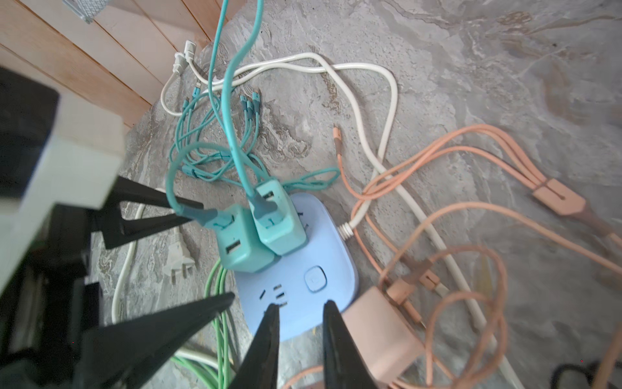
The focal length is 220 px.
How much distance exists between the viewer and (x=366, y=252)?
18.4cm

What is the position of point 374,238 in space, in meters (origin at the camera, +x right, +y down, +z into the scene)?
(0.068, 0.039, 0.188)

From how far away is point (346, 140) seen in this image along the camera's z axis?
0.756 ft

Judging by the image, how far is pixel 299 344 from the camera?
0.182 metres

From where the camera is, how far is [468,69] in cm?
20.7

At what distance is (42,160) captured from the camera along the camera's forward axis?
0.221 ft

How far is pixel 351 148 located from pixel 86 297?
0.232m

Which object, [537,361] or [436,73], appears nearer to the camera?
[537,361]

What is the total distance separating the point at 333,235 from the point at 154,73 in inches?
19.67

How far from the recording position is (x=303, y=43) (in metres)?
0.310

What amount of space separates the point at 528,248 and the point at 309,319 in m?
0.158

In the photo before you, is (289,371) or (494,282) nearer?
(494,282)

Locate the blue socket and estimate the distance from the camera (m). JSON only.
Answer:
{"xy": [313, 256], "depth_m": 0.172}

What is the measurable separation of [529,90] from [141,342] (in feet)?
1.031

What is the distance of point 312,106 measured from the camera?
0.264 meters

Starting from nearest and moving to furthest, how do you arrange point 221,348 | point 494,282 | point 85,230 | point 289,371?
1. point 85,230
2. point 494,282
3. point 289,371
4. point 221,348

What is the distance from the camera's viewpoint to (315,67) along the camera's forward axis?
27.6cm

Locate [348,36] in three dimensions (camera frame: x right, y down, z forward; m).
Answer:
(0.069, -0.186, 0.281)
